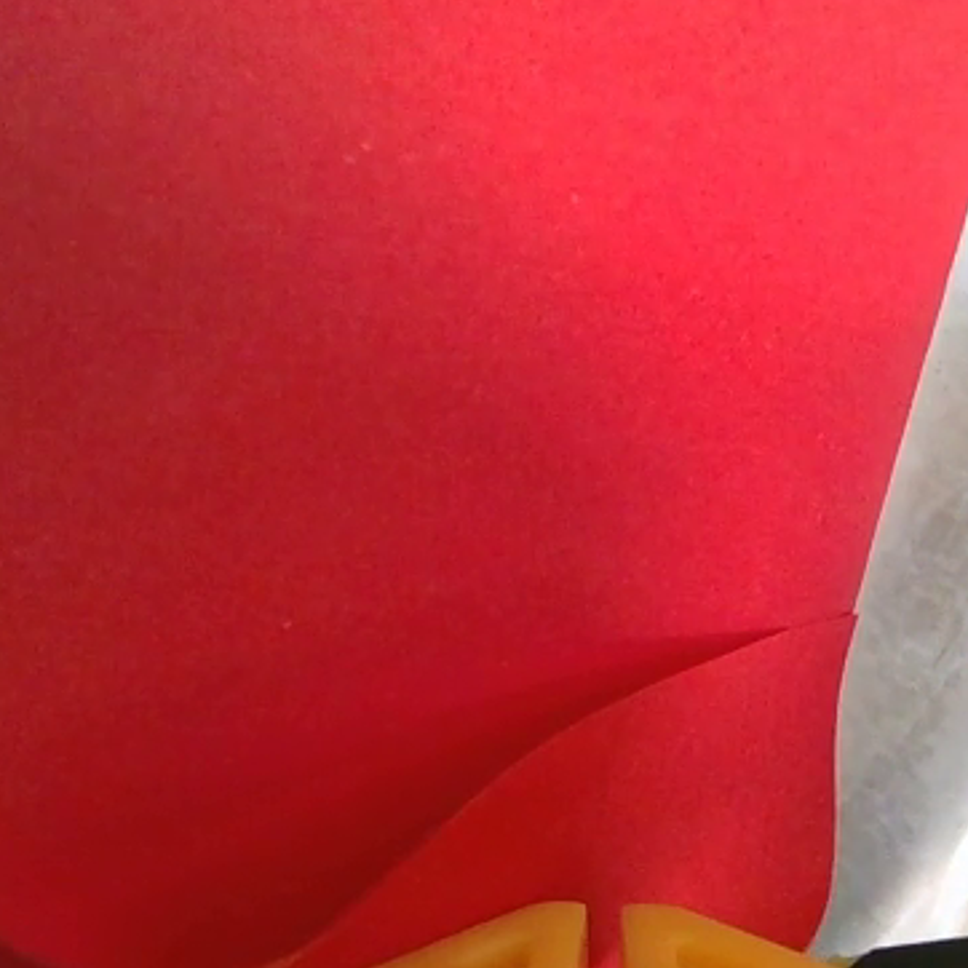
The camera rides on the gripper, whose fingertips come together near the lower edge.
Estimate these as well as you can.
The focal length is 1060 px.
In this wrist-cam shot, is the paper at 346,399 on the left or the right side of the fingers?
left
